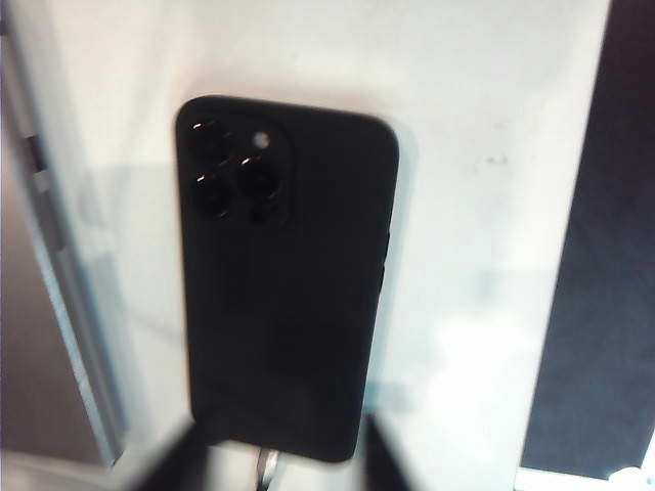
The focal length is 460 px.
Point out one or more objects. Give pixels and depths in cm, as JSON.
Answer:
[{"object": "phone", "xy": [281, 277], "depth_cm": 18.1}, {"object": "plug", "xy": [268, 466], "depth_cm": 24.6}]

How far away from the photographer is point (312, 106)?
158 mm

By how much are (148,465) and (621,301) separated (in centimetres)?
25.3

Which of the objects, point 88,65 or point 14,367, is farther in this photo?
point 14,367

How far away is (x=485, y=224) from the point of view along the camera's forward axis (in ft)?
0.55

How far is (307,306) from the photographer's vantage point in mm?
186

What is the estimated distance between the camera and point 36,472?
28.6 centimetres

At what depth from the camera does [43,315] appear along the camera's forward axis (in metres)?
0.20

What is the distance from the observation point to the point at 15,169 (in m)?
0.18

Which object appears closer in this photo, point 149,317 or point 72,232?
point 72,232

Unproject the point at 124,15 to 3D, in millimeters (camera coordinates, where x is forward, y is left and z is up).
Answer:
(163, 73, 80)

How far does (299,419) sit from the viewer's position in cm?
21.4

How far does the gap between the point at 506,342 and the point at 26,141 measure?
7.84 inches

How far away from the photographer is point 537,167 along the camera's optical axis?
0.16 metres

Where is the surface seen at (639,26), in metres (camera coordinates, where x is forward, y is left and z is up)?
(0.137, -0.090, 0.064)

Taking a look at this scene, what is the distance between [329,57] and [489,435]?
17.2 cm

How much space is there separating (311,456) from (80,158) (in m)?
0.17
